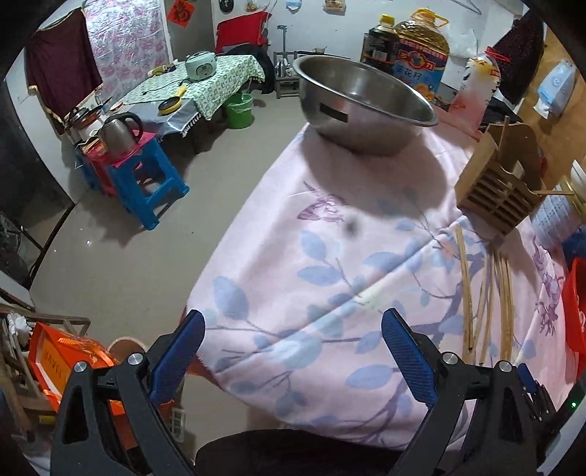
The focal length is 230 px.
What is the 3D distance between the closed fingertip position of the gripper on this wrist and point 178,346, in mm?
71

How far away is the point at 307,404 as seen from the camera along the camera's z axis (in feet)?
0.589

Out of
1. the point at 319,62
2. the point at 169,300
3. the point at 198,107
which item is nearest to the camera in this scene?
the point at 319,62

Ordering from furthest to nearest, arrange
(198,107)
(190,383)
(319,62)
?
1. (198,107)
2. (190,383)
3. (319,62)

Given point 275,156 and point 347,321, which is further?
point 275,156

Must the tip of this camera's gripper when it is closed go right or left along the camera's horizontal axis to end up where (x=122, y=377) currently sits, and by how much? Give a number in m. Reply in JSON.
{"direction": "left", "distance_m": 0.059}

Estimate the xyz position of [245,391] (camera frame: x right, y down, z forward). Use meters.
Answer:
(-0.049, 0.141, 0.189)

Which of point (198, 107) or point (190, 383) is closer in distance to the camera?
point (190, 383)

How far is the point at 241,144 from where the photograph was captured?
1522mm

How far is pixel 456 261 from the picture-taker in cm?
26.5

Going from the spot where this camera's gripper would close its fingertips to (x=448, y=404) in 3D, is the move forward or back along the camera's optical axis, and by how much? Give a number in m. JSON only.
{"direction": "back", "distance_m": 0.087}

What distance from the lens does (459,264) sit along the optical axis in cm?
26.2

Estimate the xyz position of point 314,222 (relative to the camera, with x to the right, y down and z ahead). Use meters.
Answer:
(0.025, -0.034, 0.283)

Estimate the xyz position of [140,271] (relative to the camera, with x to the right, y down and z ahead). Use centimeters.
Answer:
(-84.9, 12.1, 102.9)

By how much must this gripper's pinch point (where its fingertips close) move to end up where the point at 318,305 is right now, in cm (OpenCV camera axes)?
(2.6, 2.4, 10.1)

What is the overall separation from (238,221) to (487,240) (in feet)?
1.353

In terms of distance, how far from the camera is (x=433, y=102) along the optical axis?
445 millimetres

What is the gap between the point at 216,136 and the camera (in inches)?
62.08

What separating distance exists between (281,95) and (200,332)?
248.2 centimetres

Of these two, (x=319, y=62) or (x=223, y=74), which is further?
(x=223, y=74)

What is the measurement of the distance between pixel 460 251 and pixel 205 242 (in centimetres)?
111.9

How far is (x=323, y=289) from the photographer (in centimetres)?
24.1

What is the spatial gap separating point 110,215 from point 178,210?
24.07 inches

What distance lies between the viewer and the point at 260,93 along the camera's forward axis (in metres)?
1.995

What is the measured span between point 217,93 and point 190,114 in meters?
0.291

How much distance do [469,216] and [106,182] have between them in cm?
187.8

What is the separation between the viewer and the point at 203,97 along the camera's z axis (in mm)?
1112
